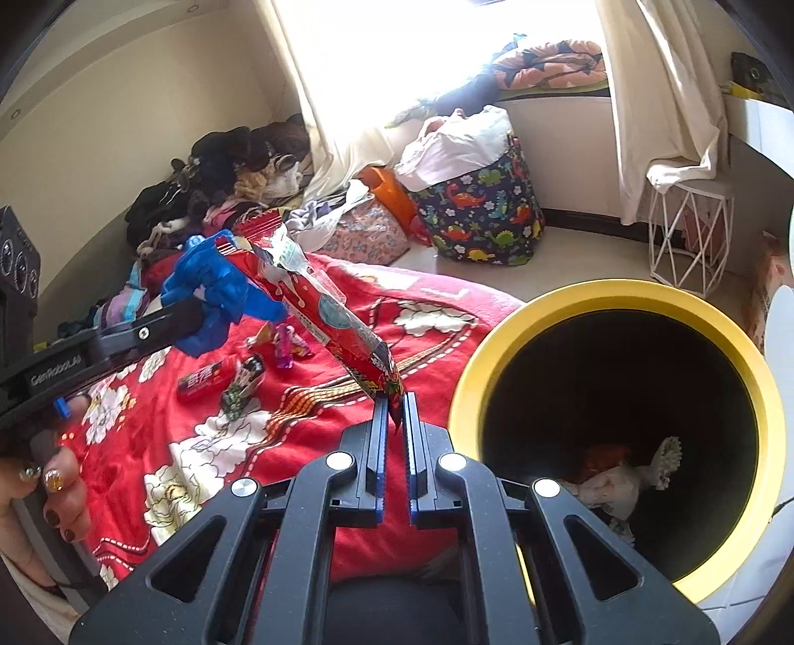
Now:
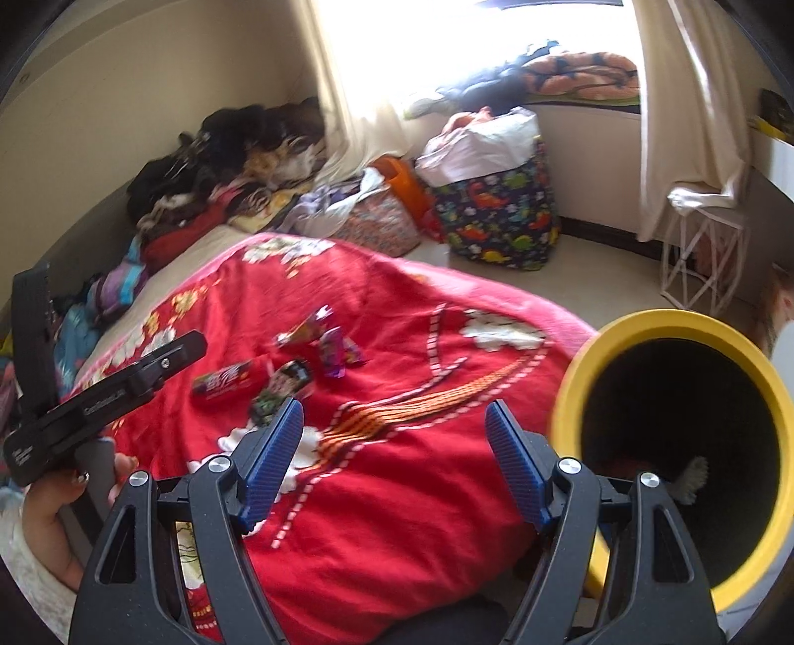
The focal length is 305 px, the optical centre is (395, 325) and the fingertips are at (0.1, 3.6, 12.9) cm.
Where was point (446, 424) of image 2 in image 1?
[366, 402]
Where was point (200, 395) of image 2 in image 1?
[183, 391]
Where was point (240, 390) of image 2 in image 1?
[214, 385]
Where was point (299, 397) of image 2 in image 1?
[254, 385]
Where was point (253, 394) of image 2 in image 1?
[224, 388]
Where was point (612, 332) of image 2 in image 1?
[535, 307]
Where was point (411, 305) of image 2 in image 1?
[354, 302]
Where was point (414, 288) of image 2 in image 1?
[358, 286]
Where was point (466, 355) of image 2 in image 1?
[395, 341]
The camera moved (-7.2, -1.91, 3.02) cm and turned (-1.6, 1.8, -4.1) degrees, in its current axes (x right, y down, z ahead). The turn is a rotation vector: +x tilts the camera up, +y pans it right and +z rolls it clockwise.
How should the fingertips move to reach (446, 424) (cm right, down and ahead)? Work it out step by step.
Same point in image 1: (366, 402)
Lens distortion: small
Without the rotation = (366, 402) rotated by (1.6, -1.8, 4.1) degrees = (351, 391)
Parallax in x = 351 - 446 = -95 px
Pixels from centre = 351 - 395 = -44 px
Depth = (focal length * move right - pixels from centre * move ahead) / parallax = (305 * (-7.2) - (-44) * 3.02) / (-95) = (-2196 - (-132.88)) / (-95) = -2063.12 / (-95) = 21.7 cm
Right of the camera ~ 3.8 cm
Down from the camera ~ 7.4 cm
From the fingertips = (right, down, depth) - fingertips = (3.8, 7.4, 21.7) - (0.1, 3.6, 12.9) = (3.7, 3.8, 8.8) cm
Between the fingers? no
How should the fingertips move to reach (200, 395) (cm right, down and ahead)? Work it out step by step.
Same point in image 1: (183, 391)
Lens distortion: too large to triangulate
Estimated depth ~ 26.3 cm
Right of the camera ~ -20.2 cm
Down from the camera ~ 7.2 cm
From the fingertips = (right, down, depth) - fingertips = (-20.2, 7.2, 26.3) - (0.1, 3.6, 12.9) = (-20.3, 3.6, 13.4) cm
Between the fingers? no
